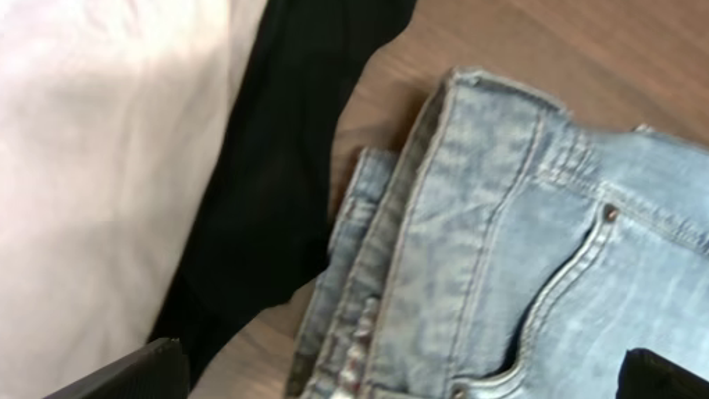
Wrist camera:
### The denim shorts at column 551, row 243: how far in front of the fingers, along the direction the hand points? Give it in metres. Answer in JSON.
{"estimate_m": 0.123}

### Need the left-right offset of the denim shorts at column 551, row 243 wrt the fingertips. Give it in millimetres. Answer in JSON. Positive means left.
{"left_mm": -73}

